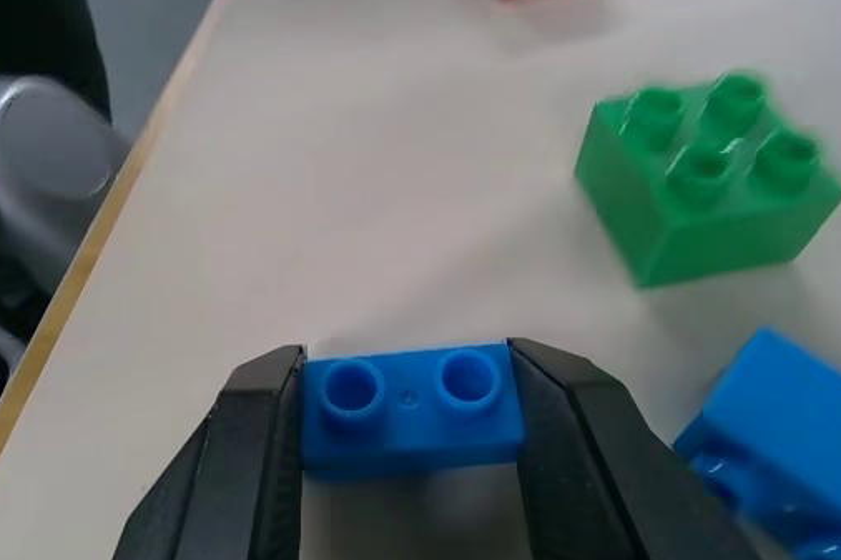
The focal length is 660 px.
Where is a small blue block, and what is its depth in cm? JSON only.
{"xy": [389, 414], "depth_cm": 8.9}
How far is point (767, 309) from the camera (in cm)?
11.2
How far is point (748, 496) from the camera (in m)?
0.09
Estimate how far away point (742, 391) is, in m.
0.09
